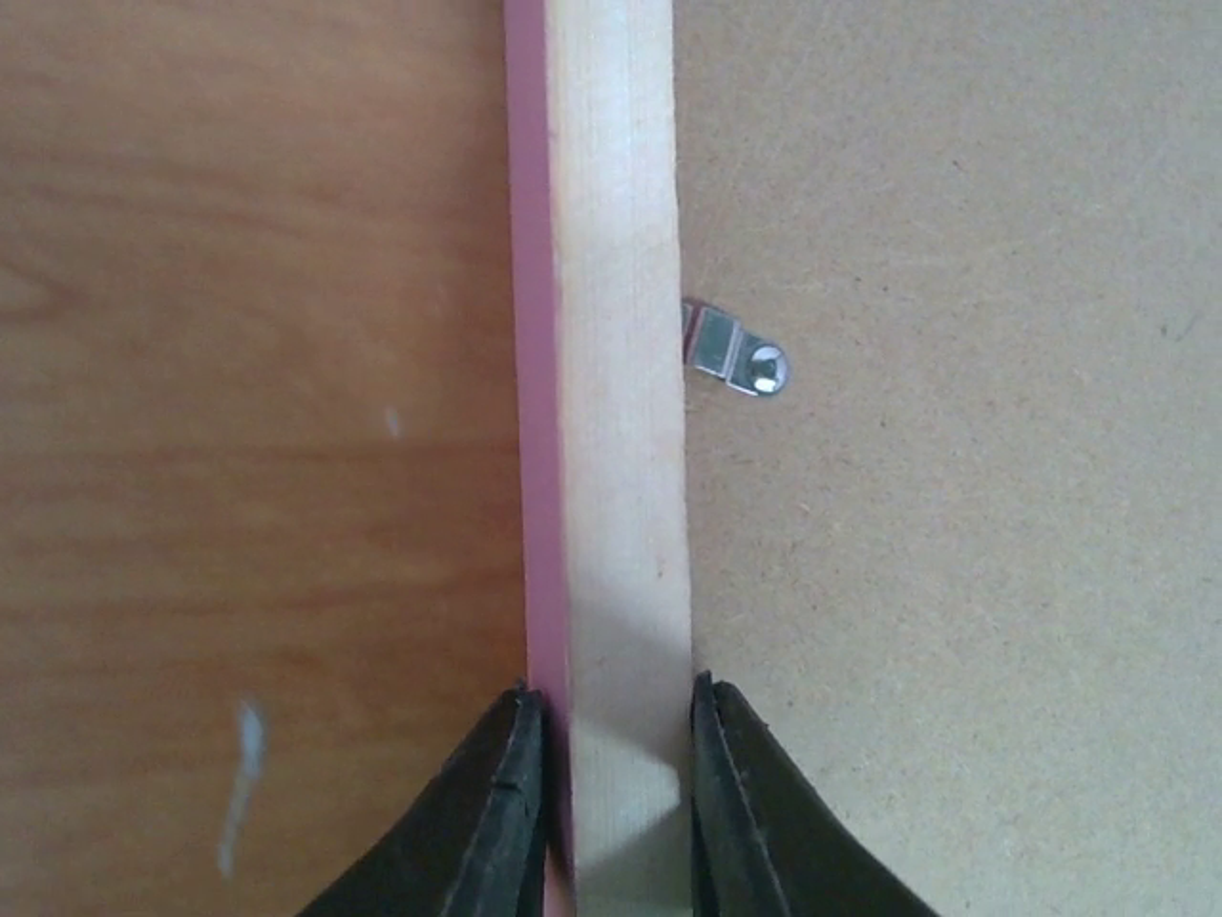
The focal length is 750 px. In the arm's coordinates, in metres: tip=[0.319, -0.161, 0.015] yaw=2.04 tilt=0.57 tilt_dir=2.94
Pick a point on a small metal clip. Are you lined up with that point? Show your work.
Small metal clip: pixel (718, 344)
Going straight down, the gripper lands at: (615, 734)
Error right in the picture ≈ 0.017 m
Error up in the picture ≈ 0.051 m
Picture right, in the arm's axes = (cos(yaw), sin(yaw)) = (cos(2.04), sin(2.04)) = (-0.452, 0.892)
Picture up, in the arm's axes = (-sin(yaw), cos(yaw)) = (-0.892, -0.452)
Move = error right × picture right + error up × picture up = 0.017 × (-0.452, 0.892) + 0.051 × (-0.892, -0.452) = (-0.053, -0.008) m
New position = tip + move = (0.319, -0.161) + (-0.053, -0.008) = (0.266, -0.169) m
Length of the move = √((-0.053)² + (-0.008)²) = 0.054 m
Lined up (within 0.02 m)? 0.054 ≥ 0.02, so no
